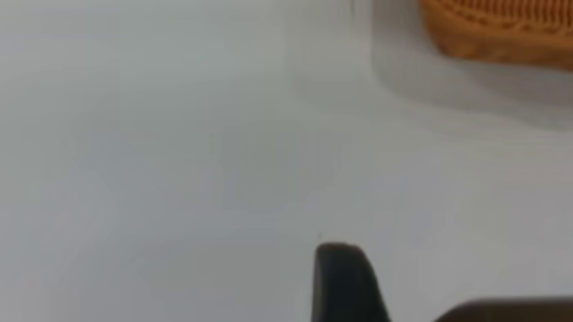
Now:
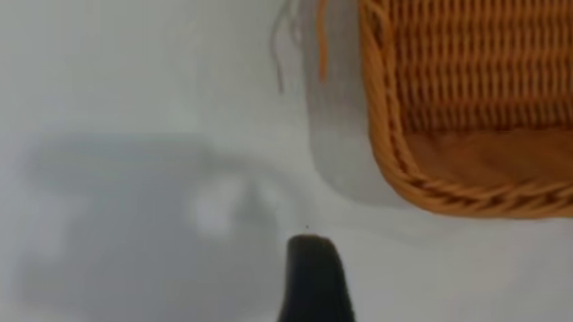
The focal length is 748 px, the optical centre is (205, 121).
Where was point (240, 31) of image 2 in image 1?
out of view
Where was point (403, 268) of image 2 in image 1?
[443, 154]
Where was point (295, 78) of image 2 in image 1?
[364, 7]
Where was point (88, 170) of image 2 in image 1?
[196, 48]
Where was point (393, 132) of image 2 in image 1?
out of view
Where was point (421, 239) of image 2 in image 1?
[460, 134]
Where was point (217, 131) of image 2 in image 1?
[298, 34]
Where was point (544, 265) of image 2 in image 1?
[569, 169]
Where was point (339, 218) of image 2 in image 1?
[391, 109]
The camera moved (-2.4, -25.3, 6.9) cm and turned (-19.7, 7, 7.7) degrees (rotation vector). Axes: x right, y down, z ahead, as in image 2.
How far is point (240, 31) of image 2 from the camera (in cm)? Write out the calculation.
Match in image 1: out of view, so can't triangulate
Estimated depth ≈ 42.9 cm
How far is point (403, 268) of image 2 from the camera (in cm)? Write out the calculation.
Match in image 1: (443, 154)
Lens distortion: small
Without the rotation = (443, 154) rotated by (19.7, -7, -7.7) degrees = (339, -134)
Disparity in y = -134 - 268 = -402 px
Pixels from centre = -134 - 121 = -255 px
Depth = (focal length × move down - pixels from centre × move ahead) / disparity = (748 × (-25.3) - (-255) × 6.9) / (-402) = (-18924.4 - (-1759.5)) / (-402) = -17164.9 / (-402) = 42.7 cm
